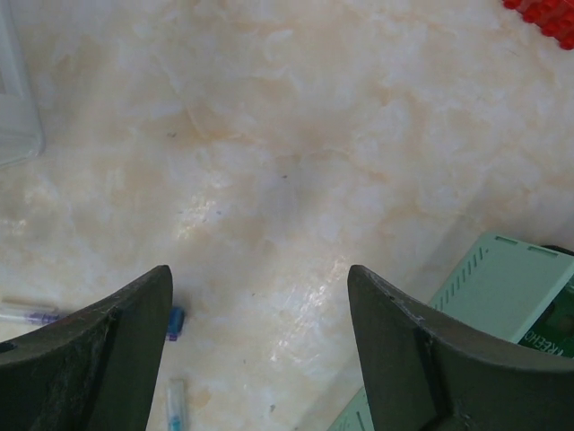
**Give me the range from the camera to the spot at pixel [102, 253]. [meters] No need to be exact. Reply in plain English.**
The spot at pixel [102, 253] appears at a camera distance of 0.29 m.

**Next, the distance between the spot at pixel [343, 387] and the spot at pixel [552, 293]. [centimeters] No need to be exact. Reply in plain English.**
The Euclidean distance from the spot at pixel [343, 387] to the spot at pixel [552, 293] measures 16 cm.

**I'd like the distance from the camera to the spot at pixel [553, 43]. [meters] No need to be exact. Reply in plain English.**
Looking through the camera, the spot at pixel [553, 43] is about 0.28 m away.

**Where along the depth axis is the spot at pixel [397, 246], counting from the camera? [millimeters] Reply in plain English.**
The spot at pixel [397, 246] sits 290 mm from the camera.

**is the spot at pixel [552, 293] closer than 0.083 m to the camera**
No.

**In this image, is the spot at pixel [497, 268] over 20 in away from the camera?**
No.

